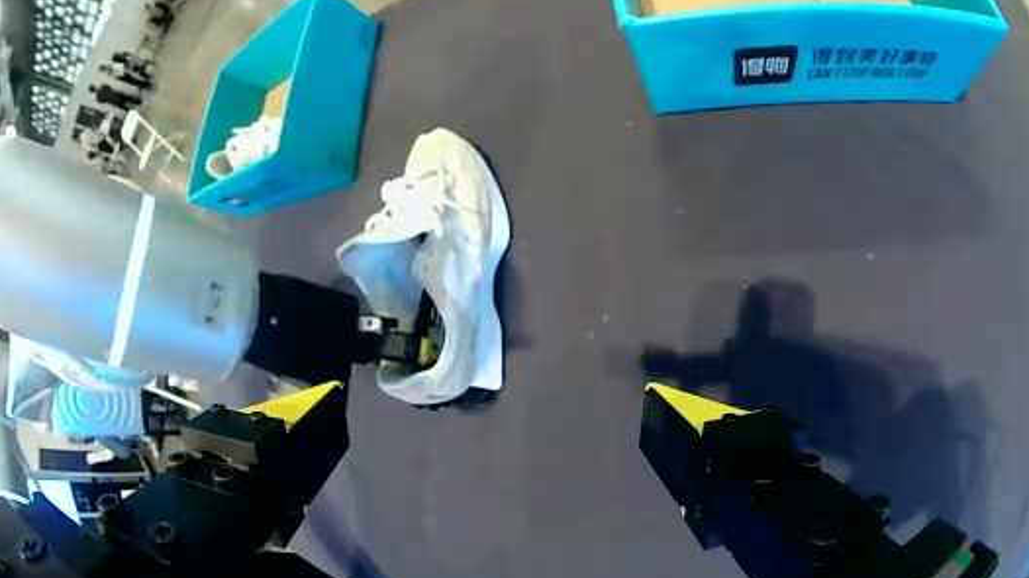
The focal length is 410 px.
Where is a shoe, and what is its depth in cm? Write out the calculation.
Position in the image: (453, 232)
Opposite edges: (354, 280), (503, 256)
Span in pixels = √((503 - 354)² + (280 - 256)²) = 151 px
Physical span ≈ 14.8 cm
Distance = focal length × physical span / span in pixels = 410 × 14.8 / 151 = 40.2 cm
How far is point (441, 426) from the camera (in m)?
0.427
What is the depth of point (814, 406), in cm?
25.3
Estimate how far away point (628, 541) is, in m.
0.304
